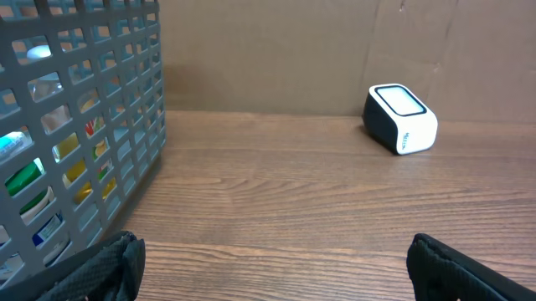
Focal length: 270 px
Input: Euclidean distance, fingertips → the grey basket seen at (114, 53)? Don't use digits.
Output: Two hundred thirty-nine millimetres.
